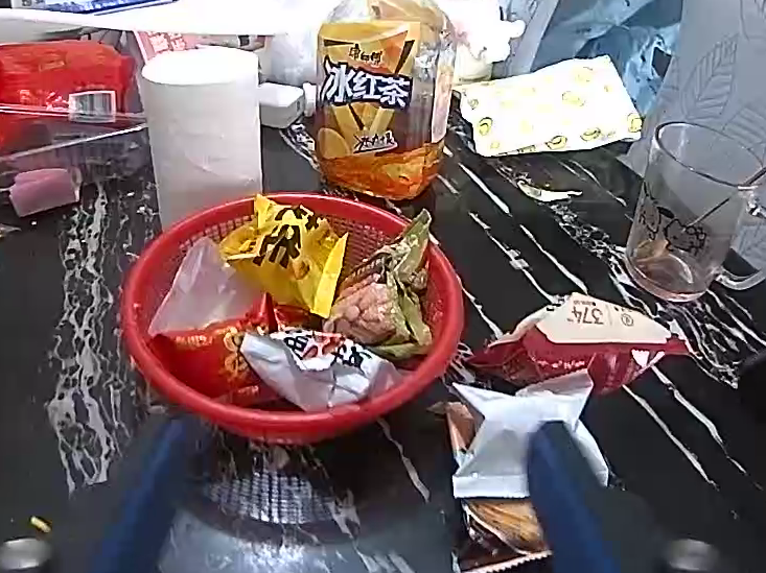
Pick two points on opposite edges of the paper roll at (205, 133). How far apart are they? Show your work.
Actual span: about 7.1 cm
Opposite edges: (150, 142), (259, 125)
Apparent span = sqrt((259 - 150)^2 + (142 - 125)^2) = 110 px
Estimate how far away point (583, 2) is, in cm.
175.7
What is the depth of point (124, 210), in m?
0.481
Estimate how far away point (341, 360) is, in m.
0.297
